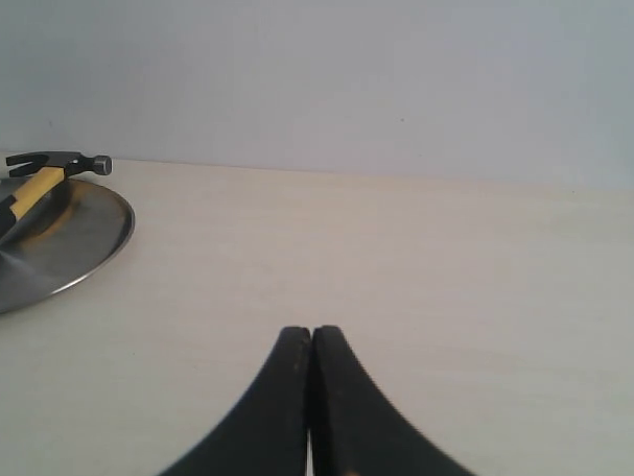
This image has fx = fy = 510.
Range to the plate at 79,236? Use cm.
52.3 centimetres

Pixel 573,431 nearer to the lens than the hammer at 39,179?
Yes

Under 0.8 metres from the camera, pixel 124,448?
Yes

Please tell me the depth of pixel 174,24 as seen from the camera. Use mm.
609 millimetres

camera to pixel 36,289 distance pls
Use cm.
44.1 centimetres

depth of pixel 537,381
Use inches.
15.2 inches

